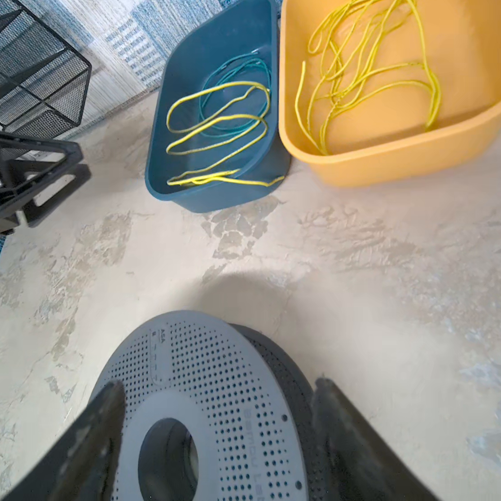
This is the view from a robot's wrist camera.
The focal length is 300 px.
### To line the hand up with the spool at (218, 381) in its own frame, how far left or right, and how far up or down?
right 0.2 cm, then down 9.6 cm

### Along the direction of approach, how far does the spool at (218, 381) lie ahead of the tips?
8.1 cm

